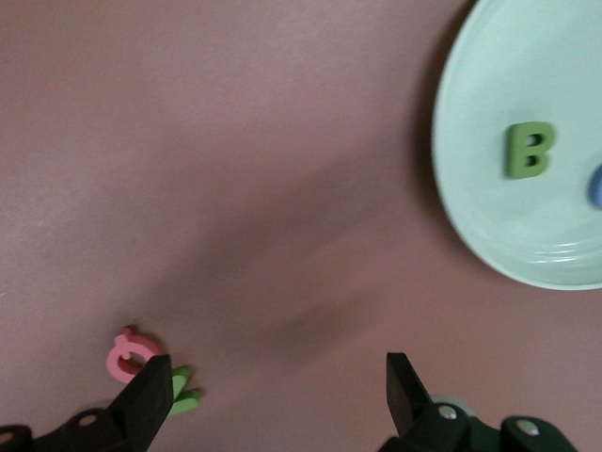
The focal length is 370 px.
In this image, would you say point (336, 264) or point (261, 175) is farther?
point (336, 264)

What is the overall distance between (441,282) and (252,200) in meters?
0.134

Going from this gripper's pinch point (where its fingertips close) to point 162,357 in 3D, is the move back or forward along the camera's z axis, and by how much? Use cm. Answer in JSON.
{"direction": "back", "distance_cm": 2.2}

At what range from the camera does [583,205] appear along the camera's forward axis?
225 mm

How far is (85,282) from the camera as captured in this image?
0.731ft

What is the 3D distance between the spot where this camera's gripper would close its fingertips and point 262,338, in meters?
0.082

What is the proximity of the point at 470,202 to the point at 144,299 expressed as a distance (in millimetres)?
209

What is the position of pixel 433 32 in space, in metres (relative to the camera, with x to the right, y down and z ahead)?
(0.070, -0.104, 0.193)

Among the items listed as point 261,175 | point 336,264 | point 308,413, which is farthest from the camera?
point 308,413

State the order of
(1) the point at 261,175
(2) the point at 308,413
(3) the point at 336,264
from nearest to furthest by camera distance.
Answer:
1. (1) the point at 261,175
2. (3) the point at 336,264
3. (2) the point at 308,413

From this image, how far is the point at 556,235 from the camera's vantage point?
0.749 ft

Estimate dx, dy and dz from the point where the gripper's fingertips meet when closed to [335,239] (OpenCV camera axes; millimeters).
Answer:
(31, -52, 62)

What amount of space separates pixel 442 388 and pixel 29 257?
289 mm

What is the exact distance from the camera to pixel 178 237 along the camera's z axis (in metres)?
0.218

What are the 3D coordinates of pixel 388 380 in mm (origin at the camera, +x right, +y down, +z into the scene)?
(33, 60, 143)

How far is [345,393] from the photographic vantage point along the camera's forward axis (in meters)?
0.262

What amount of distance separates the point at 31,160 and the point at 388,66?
0.203 m

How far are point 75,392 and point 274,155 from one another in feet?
0.691

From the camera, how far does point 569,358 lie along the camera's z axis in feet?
0.870

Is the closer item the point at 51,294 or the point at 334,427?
the point at 51,294

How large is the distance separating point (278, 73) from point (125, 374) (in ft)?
0.690

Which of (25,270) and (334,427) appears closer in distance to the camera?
(25,270)

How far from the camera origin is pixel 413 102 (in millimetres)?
203

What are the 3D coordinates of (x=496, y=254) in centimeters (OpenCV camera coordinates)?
(11.4, 1.6, 21.3)

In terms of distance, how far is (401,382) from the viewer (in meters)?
0.123

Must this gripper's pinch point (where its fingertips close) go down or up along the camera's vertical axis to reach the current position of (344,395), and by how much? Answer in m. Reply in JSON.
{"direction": "down", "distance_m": 0.061}

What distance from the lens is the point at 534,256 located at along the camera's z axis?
22.5 cm
